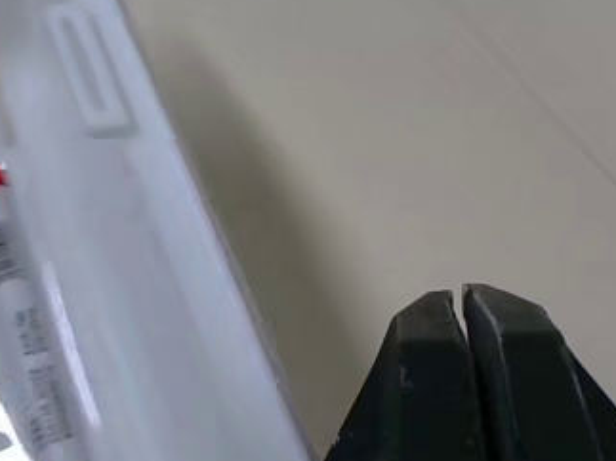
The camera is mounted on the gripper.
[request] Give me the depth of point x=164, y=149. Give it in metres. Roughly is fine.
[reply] 0.12
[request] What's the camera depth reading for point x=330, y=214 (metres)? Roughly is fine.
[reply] 0.22
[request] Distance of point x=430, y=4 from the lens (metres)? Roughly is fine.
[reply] 0.27
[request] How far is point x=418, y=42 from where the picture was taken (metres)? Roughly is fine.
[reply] 0.26
